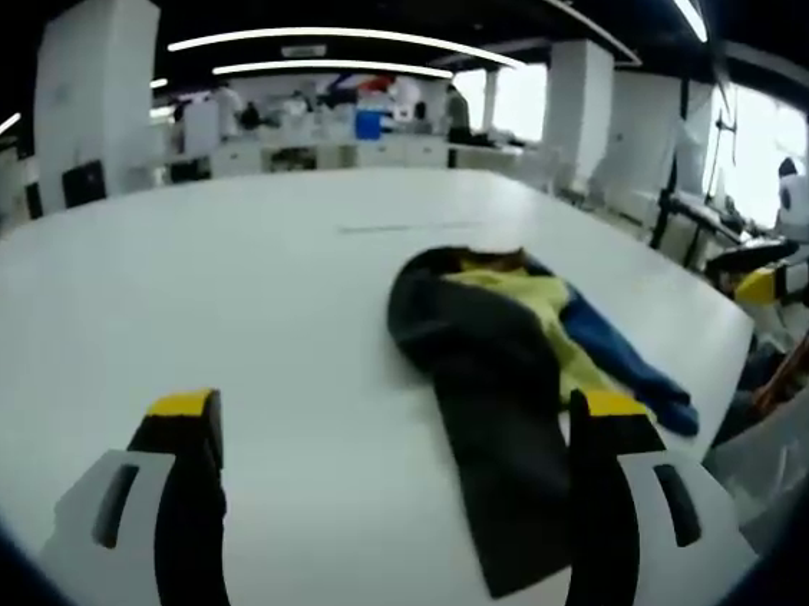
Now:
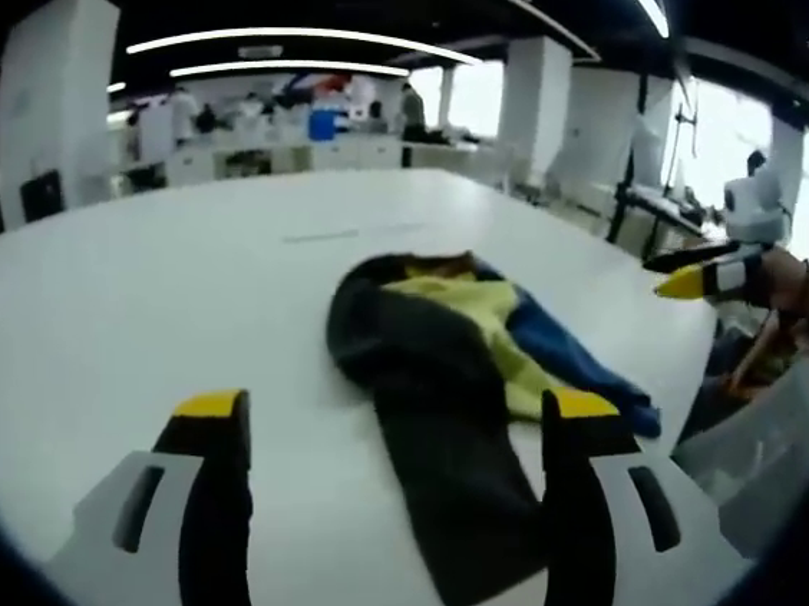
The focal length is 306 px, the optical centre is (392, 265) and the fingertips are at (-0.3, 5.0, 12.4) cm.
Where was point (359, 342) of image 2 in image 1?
[420, 326]
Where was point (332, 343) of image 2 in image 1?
[392, 326]
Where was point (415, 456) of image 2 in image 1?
[473, 438]
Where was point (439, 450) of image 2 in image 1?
[496, 433]
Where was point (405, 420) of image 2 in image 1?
[462, 403]
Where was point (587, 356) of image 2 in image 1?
[632, 352]
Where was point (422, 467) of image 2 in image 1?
[478, 450]
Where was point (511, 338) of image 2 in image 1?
[564, 330]
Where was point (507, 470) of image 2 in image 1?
[558, 456]
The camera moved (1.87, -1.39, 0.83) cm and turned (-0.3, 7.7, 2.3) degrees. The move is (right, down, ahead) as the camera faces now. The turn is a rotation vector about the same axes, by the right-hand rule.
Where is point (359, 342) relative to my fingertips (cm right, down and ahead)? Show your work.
Match in image 1: (420, 326)
Lens distortion: too large to triangulate
Estimated depth ≈ 25.0 cm
Right of the camera ≈ -2.8 cm
Down from the camera ≈ 6.5 cm
From the fingertips = (right, down, depth) - fingertips = (-2.8, 6.5, 25.0) - (-0.3, 5.0, 12.4) = (-2.5, 1.5, 12.6) cm
Would closing now pinch that exact spot? no
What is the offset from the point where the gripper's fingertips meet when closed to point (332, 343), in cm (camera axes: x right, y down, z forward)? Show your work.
Match in image 1: (392, 326)
Lens distortion: too large to triangulate
Estimated depth ≈ 26.5 cm
Right of the camera ≈ -5.4 cm
Down from the camera ≈ 7.0 cm
From the fingertips = (right, down, depth) - fingertips = (-5.4, 7.0, 26.5) - (-0.3, 5.0, 12.4) = (-5.1, 2.0, 14.1) cm
Would closing now pinch that exact spot? no
